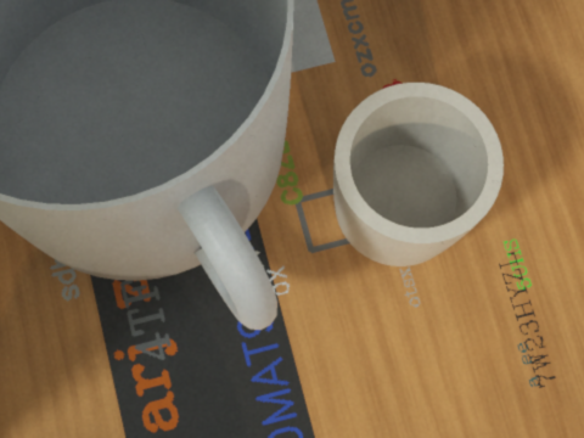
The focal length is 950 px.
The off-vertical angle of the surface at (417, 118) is 3°.
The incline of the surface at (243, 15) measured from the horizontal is 88°.
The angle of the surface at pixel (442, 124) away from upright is 3°.
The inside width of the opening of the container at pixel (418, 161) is 3.6 cm.
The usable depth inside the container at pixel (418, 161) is 3.5 cm.
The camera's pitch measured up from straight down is 14°.
